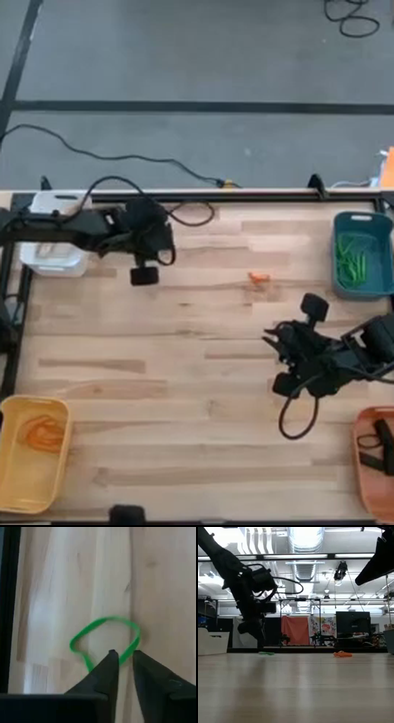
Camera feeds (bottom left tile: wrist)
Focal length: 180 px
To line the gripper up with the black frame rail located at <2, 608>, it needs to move 0.123 metres left.
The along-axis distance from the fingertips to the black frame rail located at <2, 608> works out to 0.081 metres.
